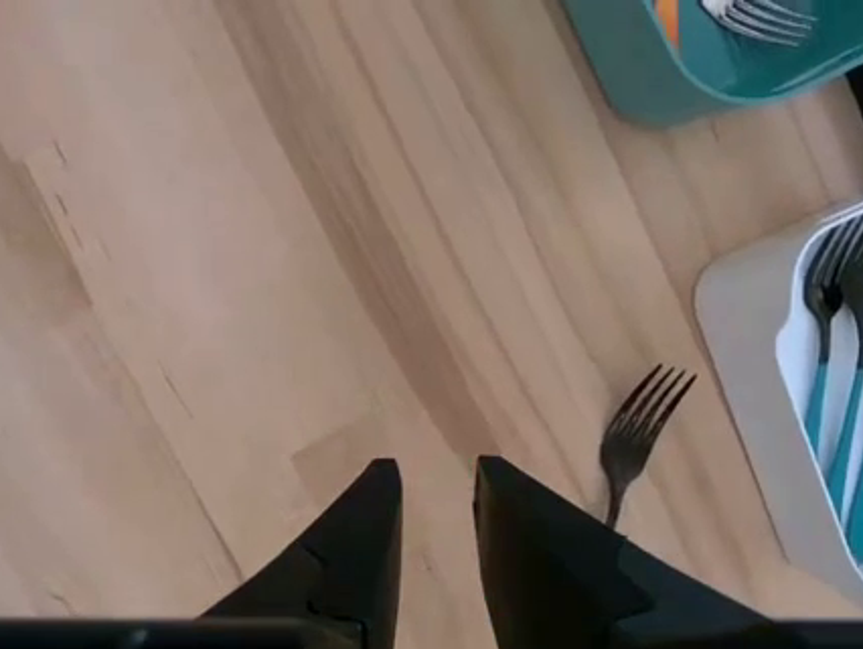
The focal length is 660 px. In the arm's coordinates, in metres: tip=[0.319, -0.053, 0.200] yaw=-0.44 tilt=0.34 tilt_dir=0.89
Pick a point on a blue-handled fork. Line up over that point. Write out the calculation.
Blue-handled fork: pixel (639, 422)
Where the gripper would land: (366, 396)
Offset right in the picture ≈ 0.138 m
Offset up in the picture ≈ -0.014 m
Picture right, in the arm's axes = (cos(yaw), sin(yaw)) = (cos(-0.44), sin(-0.44)) = (0.905, -0.426)
Picture up, in the arm's axes = (-sin(yaw), cos(yaw)) = (0.426, 0.905)
Move = offset right × picture right + offset up × picture up = 0.138 × (0.905, -0.426) + (-0.014) × (0.426, 0.905) = (0.119, -0.071) m
Target = tip + move = (0.319, -0.053) + (0.119, -0.071) = (0.438, -0.124) m
Distance to move = √(0.119² + (-0.071)²) = 0.139 m
Lined up before moving (within 0.02 m)? 0.139 ≥ 0.02, so no
